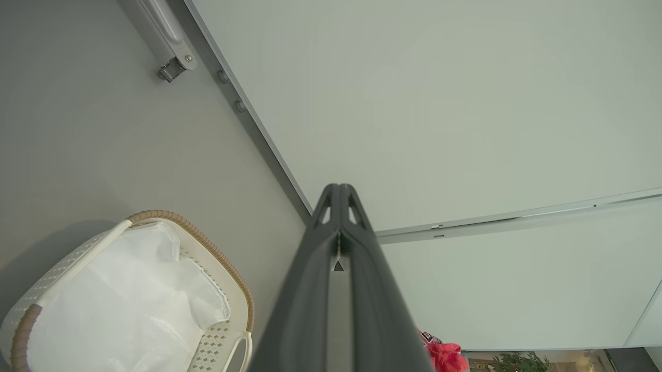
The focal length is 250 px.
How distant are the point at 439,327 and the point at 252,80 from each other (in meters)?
1.327

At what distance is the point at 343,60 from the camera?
0.617 m

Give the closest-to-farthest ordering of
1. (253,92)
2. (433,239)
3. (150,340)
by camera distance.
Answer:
(150,340), (253,92), (433,239)

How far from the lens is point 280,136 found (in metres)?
0.758

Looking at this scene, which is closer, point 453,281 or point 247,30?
point 247,30

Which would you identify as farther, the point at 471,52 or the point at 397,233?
the point at 397,233

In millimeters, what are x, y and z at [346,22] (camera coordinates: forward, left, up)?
(571, -34, 402)

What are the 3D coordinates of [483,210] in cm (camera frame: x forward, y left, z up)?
(79.4, -48.8, -4.6)

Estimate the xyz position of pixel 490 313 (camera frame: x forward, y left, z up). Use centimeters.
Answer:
(108.5, -70.6, -52.5)

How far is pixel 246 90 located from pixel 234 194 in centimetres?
29.7

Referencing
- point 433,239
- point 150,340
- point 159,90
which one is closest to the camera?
point 150,340

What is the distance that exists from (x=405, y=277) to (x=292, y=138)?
2.357ft

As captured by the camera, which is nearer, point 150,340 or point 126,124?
point 150,340

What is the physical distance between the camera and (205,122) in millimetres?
696

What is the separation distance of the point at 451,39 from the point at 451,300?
0.993 metres

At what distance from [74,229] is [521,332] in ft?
5.301

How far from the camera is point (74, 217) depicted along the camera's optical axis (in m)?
0.383

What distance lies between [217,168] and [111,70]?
0.308 m

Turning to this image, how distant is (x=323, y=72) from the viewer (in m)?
0.640

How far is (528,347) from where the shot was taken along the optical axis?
1165 mm

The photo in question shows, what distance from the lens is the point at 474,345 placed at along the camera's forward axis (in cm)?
124.8

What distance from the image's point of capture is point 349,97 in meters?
0.666

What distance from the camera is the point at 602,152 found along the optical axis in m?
0.605
